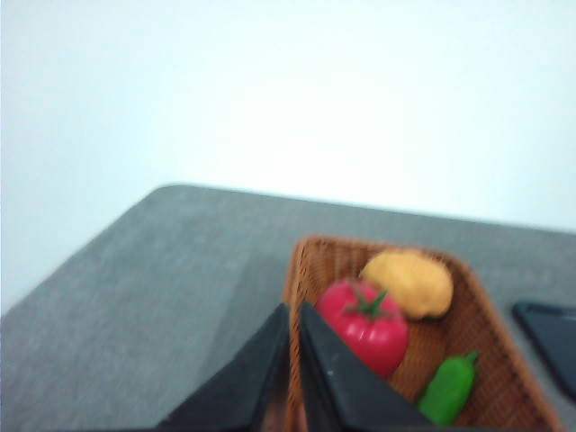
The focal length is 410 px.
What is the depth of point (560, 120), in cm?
68.9
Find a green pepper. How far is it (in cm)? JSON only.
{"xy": [447, 390], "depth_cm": 31.5}
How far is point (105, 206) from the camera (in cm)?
79.2
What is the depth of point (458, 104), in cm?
68.8
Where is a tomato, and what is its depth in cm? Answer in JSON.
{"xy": [364, 325], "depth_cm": 32.2}
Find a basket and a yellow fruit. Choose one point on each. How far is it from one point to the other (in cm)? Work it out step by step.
Basket: pixel (310, 271), depth ≈ 45.8 cm
Yellow fruit: pixel (409, 283), depth ≈ 41.4 cm
Offset across the image ≈ 9.9 cm
Depth offset = 45.8 - 41.4 = 4.4 cm
Distance = √(offset across the image² + depth offset²) = √(9.9² + 4.4²) = 10.8 cm
